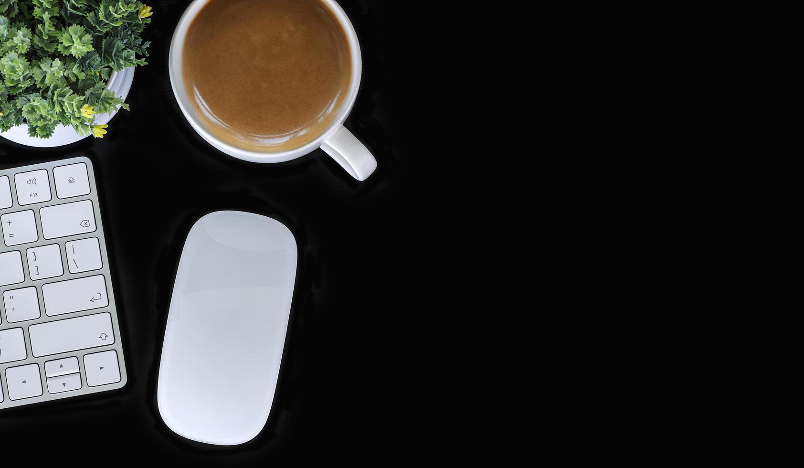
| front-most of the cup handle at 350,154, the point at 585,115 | the cup handle at 350,154 |
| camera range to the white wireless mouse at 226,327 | 38.4cm |
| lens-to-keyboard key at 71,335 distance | 38.6cm |
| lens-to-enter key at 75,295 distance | 38.6cm |
